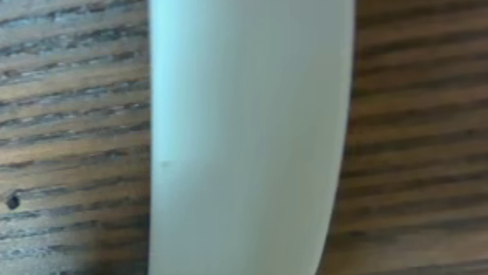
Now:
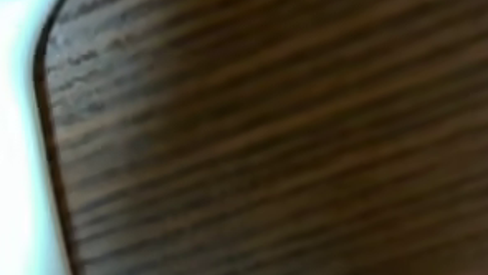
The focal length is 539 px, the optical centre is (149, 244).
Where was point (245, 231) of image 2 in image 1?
out of view
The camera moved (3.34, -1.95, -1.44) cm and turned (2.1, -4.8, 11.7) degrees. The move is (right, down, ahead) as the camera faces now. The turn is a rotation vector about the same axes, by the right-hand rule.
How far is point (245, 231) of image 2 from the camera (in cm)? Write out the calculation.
In image 1: out of view, so can't triangulate
Depth ~ 7.4 cm
